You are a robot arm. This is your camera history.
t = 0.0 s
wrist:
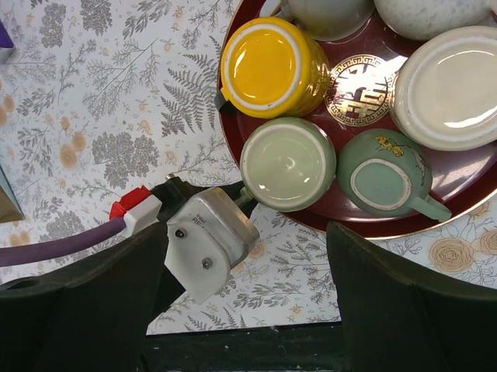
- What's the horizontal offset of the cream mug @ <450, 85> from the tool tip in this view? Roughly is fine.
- 140mm to the right.
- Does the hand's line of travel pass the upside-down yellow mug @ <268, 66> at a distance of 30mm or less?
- Yep.
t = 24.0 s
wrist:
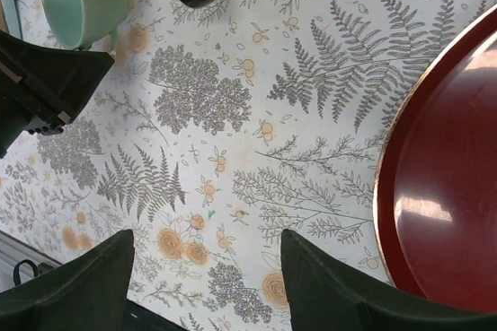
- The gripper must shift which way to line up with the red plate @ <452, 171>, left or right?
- Right.
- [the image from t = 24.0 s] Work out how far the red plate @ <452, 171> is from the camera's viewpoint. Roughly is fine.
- Approximately 249mm.
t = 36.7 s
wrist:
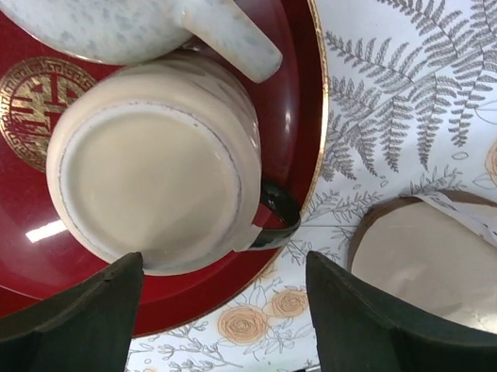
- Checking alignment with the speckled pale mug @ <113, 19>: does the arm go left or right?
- Left.
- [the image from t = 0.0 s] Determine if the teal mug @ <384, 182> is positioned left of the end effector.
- Nope.
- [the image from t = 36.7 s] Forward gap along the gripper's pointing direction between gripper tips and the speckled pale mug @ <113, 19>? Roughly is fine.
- Approximately 42mm.
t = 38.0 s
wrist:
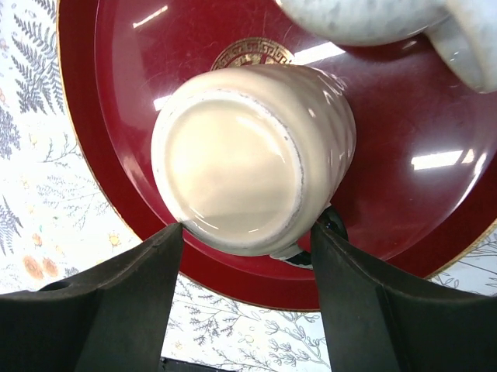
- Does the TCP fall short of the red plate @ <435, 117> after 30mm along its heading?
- Yep.
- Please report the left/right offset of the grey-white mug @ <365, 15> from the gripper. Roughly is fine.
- 40mm to the right.
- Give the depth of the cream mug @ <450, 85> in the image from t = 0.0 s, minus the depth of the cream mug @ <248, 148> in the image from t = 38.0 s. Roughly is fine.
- 93mm.
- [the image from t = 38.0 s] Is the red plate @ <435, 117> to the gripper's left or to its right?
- Right.
